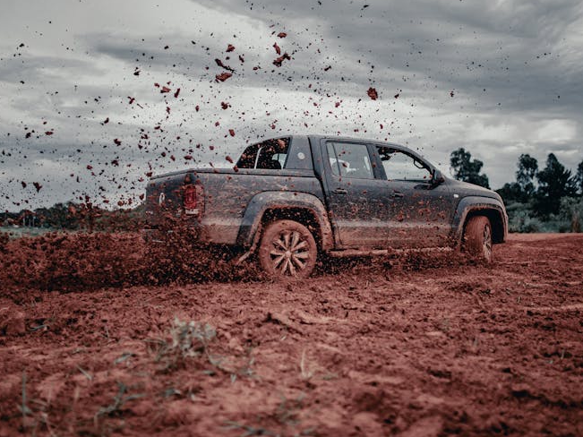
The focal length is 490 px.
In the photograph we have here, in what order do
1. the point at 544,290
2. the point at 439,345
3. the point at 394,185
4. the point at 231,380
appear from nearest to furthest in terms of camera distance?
the point at 231,380 → the point at 439,345 → the point at 544,290 → the point at 394,185

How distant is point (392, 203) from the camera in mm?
7406

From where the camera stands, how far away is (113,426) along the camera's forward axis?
7.65 feet

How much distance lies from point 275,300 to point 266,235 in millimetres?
1420

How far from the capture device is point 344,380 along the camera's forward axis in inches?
113

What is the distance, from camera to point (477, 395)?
2775 millimetres

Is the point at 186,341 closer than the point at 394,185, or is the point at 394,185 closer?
the point at 186,341

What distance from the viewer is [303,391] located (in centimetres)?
270

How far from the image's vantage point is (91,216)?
24.2 ft

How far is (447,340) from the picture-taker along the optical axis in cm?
379

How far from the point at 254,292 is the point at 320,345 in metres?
2.18

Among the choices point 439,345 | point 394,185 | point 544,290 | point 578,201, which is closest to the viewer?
point 439,345

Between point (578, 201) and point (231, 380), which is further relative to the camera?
point (578, 201)

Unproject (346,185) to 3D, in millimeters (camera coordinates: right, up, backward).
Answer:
(775, 463, -6991)

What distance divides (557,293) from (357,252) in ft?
8.46

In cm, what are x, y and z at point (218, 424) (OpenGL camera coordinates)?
(-35, -97, -235)

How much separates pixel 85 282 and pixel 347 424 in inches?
202

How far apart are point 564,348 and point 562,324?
80 centimetres

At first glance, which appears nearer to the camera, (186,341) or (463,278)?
(186,341)

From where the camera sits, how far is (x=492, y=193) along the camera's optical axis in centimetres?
885

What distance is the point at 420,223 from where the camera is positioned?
7697 millimetres

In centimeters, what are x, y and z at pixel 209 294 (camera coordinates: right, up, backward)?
(-91, -83, -546)

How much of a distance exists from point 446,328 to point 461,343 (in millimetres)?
388
